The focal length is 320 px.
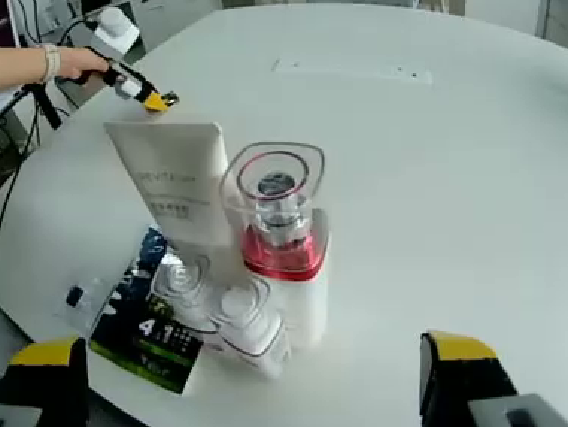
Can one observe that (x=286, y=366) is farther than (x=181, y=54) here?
No

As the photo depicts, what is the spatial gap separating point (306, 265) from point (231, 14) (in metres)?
1.086

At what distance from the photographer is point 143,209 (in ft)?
1.137

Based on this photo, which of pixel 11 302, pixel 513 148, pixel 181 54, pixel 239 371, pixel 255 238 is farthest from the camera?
pixel 181 54

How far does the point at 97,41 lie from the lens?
0.360m

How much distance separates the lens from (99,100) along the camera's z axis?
0.596 m

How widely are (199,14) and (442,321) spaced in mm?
2871

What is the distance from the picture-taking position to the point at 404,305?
0.241 m

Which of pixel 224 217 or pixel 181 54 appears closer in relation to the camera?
pixel 224 217

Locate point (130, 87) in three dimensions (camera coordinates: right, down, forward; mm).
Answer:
(-242, -201, 429)

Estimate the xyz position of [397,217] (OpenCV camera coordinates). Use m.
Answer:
(0.113, 0.004, 0.300)

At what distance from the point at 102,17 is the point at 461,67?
64.8 centimetres

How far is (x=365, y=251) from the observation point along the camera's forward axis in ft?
0.919

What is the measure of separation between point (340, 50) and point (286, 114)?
0.274m

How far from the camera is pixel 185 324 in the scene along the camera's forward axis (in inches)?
6.42

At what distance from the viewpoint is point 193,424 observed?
19.1 centimetres

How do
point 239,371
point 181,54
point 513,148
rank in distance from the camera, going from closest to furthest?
point 239,371, point 513,148, point 181,54

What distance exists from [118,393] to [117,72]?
1.445ft

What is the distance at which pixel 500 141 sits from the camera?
35.8 centimetres

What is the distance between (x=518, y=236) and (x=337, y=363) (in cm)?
22.7

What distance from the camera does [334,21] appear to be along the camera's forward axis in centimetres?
73.7

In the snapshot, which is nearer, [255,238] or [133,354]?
[255,238]

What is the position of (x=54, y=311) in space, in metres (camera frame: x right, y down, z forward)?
(-0.244, 0.110, 0.261)
